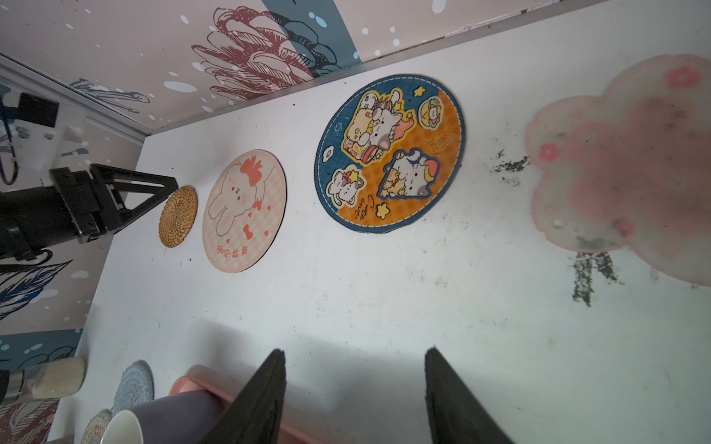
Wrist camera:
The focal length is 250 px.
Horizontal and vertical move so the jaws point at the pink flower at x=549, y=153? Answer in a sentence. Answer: Shift it 16.3 centimeters right and 4.1 centimeters up.
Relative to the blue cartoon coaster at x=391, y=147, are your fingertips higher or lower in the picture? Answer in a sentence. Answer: In the picture, the fingertips appear lower than the blue cartoon coaster at x=391, y=147.
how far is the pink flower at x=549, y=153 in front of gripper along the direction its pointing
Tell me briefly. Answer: 14.9 centimeters from the fingertips.
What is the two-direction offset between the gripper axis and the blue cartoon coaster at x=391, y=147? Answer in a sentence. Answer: The gripper should go 4.0 centimeters right and 3.0 centimeters up.
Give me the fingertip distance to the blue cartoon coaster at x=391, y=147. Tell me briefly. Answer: 23.0 centimeters from the fingertips.
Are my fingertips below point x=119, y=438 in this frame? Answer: No.
